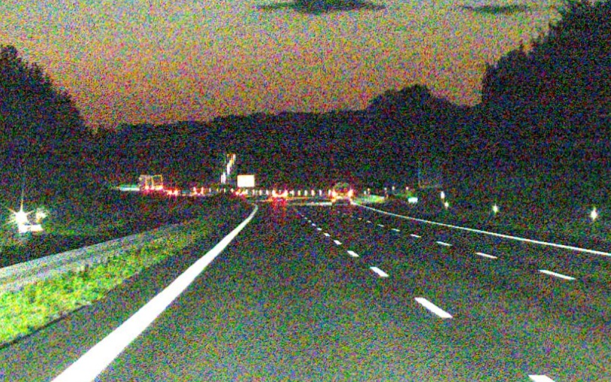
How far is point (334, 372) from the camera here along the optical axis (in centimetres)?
2229

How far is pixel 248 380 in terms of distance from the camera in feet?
69.2

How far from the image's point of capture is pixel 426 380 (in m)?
21.4

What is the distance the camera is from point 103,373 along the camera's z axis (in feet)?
71.4

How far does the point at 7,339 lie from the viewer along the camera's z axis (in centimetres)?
2608
